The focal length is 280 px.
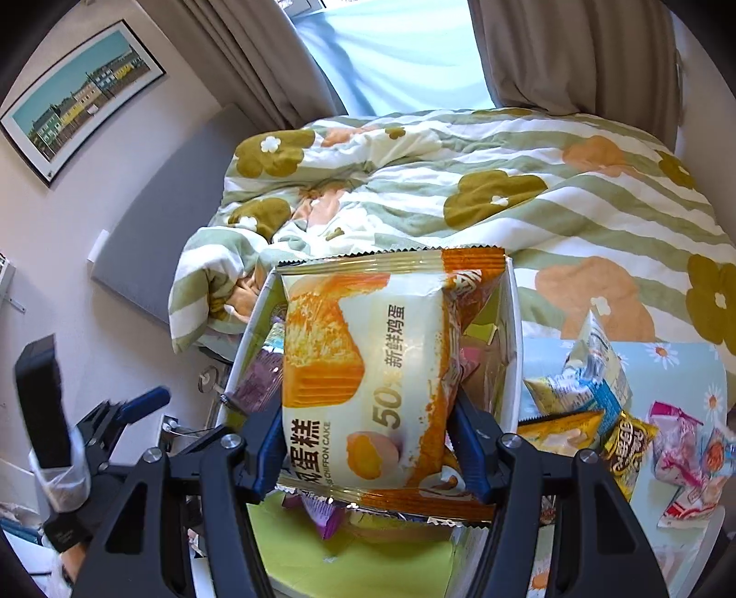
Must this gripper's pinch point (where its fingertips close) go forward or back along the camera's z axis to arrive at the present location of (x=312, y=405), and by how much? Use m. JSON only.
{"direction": "back", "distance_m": 0.048}

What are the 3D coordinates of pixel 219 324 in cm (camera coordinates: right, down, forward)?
(-39.0, 2.8, 67.1)

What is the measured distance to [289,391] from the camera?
85 mm

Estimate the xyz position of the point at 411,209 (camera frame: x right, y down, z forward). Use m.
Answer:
(0.106, -0.258, 0.665)

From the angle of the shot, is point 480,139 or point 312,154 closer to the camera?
point 480,139

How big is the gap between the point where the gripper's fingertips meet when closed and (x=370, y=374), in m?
0.05

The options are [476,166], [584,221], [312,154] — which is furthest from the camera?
[312,154]

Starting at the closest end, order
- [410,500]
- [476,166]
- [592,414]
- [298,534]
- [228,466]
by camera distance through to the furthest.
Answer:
[228,466]
[410,500]
[592,414]
[298,534]
[476,166]

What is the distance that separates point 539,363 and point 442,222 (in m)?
0.44

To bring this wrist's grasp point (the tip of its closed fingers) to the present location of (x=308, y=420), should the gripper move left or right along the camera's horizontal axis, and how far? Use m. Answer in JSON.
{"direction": "left", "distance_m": 0.019}

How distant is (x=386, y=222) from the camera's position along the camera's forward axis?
67.4 cm

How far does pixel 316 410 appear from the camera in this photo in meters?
0.08

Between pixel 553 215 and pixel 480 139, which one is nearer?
pixel 553 215

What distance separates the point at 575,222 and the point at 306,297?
0.63m

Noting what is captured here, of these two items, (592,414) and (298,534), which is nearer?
(592,414)

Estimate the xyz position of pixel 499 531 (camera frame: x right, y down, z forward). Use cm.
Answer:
(2.9, 4.8, 4.3)

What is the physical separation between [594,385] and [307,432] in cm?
22.5

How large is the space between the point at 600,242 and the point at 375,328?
634 mm

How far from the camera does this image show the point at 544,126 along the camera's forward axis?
0.58 m

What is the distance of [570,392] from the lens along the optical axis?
182 mm

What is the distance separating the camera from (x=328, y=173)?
82.9cm

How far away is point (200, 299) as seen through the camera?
61.1 cm

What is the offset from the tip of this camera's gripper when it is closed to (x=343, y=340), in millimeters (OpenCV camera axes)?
(-9, -28, -44)

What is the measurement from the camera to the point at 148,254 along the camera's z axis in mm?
774

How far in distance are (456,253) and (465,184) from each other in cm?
65.3

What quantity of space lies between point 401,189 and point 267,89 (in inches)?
36.46

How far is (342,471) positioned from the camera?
7.8 cm
